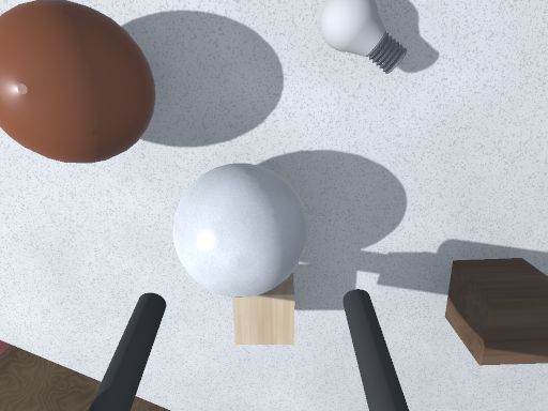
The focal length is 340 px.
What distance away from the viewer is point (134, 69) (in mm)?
139

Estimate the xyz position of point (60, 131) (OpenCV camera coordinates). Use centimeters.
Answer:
(-8.0, -2.8, 12.9)

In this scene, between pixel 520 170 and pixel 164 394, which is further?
pixel 164 394

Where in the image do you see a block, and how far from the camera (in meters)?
[267,316], 0.191 meters

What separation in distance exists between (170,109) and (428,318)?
0.210 meters

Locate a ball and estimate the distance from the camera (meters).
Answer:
(240, 230), 0.140 meters

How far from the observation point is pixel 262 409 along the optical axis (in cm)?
26.0

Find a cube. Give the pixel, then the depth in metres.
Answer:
[500,310], 0.177 metres

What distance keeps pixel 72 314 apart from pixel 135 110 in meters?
0.165

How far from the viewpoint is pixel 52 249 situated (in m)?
0.216

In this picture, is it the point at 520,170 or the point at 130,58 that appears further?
the point at 520,170

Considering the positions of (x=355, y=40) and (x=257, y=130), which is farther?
(x=257, y=130)

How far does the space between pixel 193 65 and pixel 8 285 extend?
7.43 inches

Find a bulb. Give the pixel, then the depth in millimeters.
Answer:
(360,32), 150 millimeters

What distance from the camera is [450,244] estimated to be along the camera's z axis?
212mm

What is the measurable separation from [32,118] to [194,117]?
0.258ft

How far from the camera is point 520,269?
202 millimetres

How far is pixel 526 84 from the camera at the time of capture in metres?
0.180

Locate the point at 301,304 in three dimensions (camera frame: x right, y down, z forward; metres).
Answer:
(0.018, 0.066, 0.228)

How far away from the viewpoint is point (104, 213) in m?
0.207

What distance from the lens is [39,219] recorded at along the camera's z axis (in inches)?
8.23
